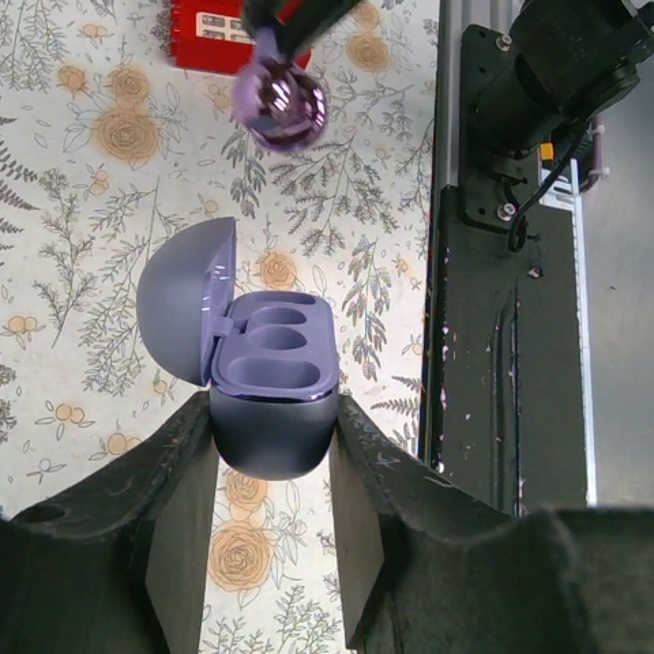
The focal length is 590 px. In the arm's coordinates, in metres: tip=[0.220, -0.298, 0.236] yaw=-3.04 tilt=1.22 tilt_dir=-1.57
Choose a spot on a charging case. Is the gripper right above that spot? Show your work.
Charging case: at (273, 387)
Where the gripper would land: (272, 406)
Offset right in the image ≈ -0.006 m
Offset up in the image ≈ -0.002 m
Image right, in the arm's axes = (cos(yaw), sin(yaw)) = (cos(-3.04), sin(-3.04)) = (-0.995, -0.101)
Image up, in the arm's axes = (-sin(yaw), cos(yaw)) = (0.101, -0.995)
Move = offset right × image right + offset up × image up = -0.006 × (-0.995, -0.101) + (-0.002) × (0.101, -0.995) = (0.006, 0.003) m
New position = tip + move = (0.220, -0.298) + (0.006, 0.003) = (0.226, -0.295) m
Length of the move = √(0.006² + 0.003²) = 0.007 m
Lined up (within 0.02 m)? 0.007 < 0.02, so yes
